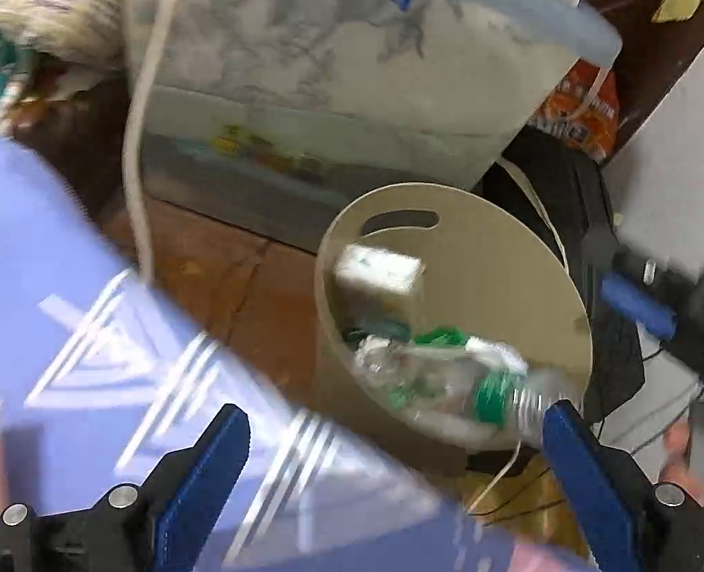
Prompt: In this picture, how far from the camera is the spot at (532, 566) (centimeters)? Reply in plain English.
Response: By my estimate, the spot at (532, 566) is 15.9 cm from the camera.

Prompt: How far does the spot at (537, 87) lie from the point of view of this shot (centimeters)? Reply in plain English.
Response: From where the picture was taken, the spot at (537, 87) is about 30.3 cm away.

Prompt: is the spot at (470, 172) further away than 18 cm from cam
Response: yep

